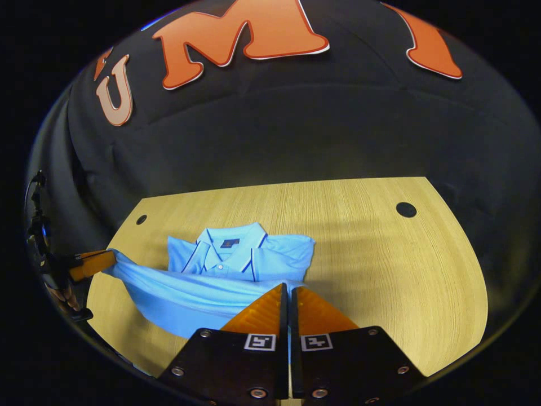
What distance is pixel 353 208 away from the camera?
36.6 cm

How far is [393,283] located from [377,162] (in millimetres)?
313

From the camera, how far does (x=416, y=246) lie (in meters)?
0.25

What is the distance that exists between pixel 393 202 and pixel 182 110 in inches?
21.48

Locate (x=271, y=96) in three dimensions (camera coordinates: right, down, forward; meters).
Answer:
(-0.004, -0.230, 0.290)

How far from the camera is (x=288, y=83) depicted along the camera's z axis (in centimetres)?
26.2

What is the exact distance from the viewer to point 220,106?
1.046ft

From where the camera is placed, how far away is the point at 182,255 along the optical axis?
34.4 cm

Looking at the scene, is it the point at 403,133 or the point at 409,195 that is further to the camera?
the point at 409,195

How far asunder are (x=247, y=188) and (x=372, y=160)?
346mm

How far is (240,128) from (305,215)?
0.26m

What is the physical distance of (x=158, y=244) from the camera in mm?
410

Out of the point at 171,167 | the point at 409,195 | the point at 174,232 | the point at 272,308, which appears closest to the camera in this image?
the point at 272,308

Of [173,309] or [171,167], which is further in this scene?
[171,167]

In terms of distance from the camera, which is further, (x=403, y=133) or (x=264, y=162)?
(x=264, y=162)

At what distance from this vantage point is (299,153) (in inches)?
15.57

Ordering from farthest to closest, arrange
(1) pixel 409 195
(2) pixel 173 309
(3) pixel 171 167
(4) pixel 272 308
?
1. (3) pixel 171 167
2. (1) pixel 409 195
3. (2) pixel 173 309
4. (4) pixel 272 308

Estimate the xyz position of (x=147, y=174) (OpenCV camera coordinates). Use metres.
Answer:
(-0.435, -0.115, 0.523)

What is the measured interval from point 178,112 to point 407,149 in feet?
1.78

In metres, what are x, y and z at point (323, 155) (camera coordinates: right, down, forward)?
(0.119, -0.124, 0.391)

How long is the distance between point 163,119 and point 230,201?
12.34 inches

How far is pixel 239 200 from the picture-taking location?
47.7 centimetres

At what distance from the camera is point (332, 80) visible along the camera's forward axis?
9.35 inches
